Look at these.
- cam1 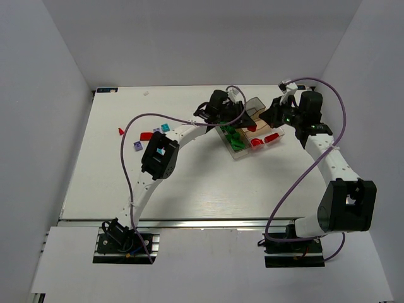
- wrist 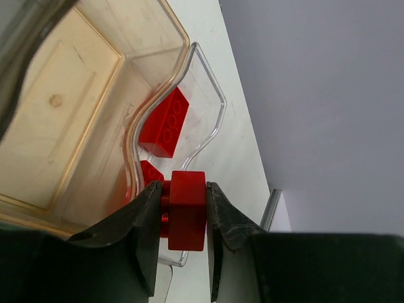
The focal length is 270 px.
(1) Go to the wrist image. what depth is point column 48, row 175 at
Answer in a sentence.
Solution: Measured from the camera, point column 48, row 175 is 6.9 inches away.
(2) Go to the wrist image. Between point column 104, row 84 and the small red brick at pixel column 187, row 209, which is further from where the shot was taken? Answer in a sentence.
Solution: Out of the small red brick at pixel column 187, row 209 and point column 104, row 84, the one further from the camera is point column 104, row 84.
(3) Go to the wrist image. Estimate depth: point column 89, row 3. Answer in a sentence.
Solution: The camera sees point column 89, row 3 at a depth of 7.7 inches.
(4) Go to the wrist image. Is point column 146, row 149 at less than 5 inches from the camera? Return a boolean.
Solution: false
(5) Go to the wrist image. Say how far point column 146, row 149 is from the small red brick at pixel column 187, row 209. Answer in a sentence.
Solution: The segment joining point column 146, row 149 and the small red brick at pixel column 187, row 209 has a length of 5.5 inches.
